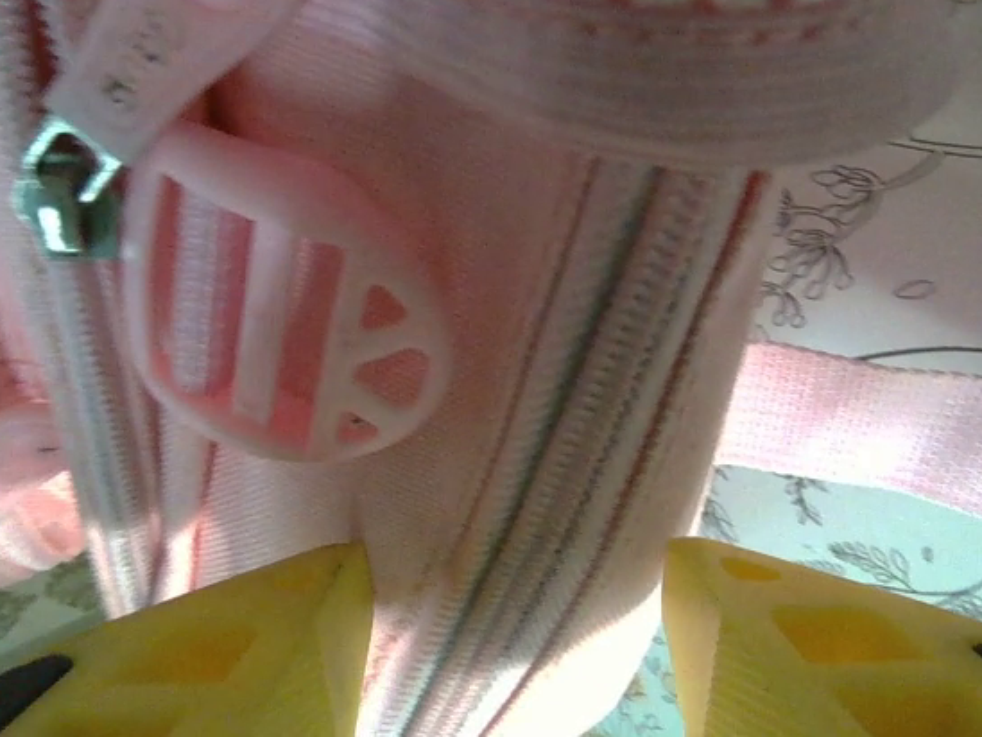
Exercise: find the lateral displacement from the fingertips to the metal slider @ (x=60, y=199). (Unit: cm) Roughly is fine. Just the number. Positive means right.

-5

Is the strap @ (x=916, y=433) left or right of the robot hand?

right

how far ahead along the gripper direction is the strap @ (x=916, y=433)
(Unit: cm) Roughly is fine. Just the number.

4

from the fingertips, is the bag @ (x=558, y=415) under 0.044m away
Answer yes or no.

Yes.

